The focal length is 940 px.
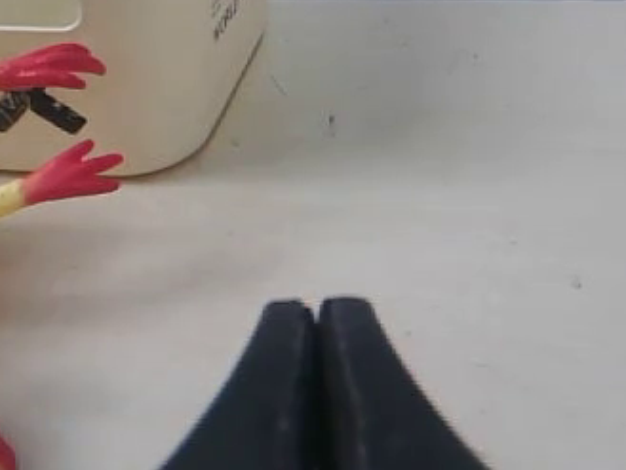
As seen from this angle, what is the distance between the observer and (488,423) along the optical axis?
36.0cm

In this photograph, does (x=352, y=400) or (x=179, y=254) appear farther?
(x=179, y=254)

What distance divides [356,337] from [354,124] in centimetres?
44.0

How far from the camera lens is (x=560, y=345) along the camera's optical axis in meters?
0.389

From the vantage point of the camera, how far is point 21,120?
1.568ft

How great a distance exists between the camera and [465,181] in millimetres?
486

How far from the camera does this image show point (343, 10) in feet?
2.203

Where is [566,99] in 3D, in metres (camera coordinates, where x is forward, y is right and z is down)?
(0.548, 0.149, -0.079)

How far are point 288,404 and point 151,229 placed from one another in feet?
1.257

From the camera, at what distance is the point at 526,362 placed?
0.383 metres

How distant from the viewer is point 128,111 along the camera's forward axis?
47.2 cm

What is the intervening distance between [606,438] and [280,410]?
11.30 inches

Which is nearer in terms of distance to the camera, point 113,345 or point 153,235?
point 113,345

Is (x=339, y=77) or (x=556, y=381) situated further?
(x=339, y=77)

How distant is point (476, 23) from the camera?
64.2 centimetres

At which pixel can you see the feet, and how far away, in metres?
(73, 170), 0.402 metres

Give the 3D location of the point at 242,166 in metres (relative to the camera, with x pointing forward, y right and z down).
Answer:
(0.508, -0.038, -0.037)

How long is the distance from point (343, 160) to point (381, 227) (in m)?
0.064
